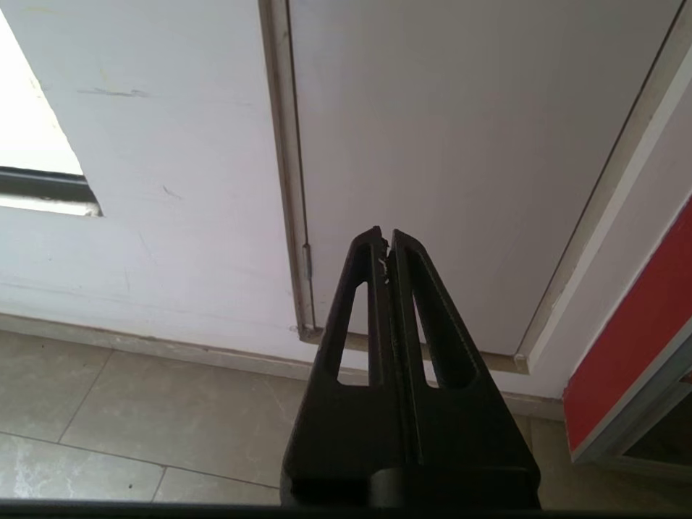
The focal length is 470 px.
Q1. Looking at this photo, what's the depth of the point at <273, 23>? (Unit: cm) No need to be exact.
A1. 69 cm

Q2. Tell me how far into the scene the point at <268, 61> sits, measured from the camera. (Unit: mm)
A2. 712 mm

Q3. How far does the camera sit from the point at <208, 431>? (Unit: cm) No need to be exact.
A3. 122 cm

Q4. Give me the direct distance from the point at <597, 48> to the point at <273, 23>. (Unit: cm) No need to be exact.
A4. 45 cm

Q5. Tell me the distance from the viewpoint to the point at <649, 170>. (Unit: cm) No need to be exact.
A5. 71 cm

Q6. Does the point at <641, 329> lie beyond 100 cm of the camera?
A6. No

